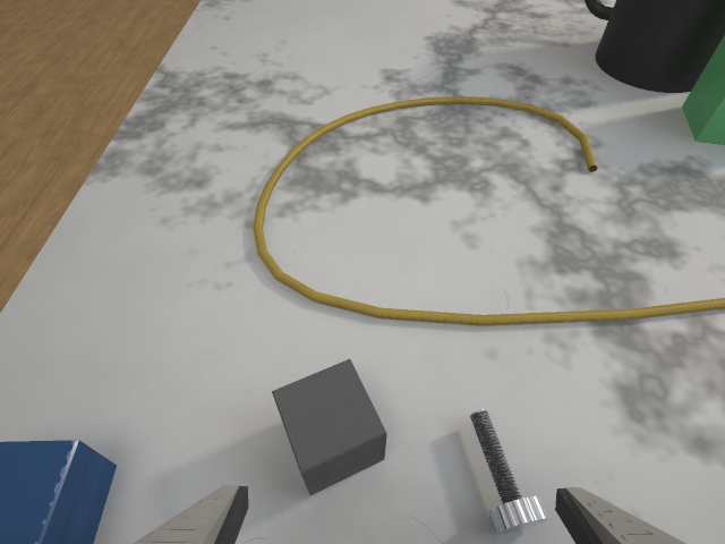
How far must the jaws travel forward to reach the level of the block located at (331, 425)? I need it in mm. 39 mm
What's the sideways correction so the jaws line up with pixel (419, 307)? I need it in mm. right 18 mm
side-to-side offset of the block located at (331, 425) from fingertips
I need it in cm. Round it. left 2 cm
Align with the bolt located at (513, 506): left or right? right
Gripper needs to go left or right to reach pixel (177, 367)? left
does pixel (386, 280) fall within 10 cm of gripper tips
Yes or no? no
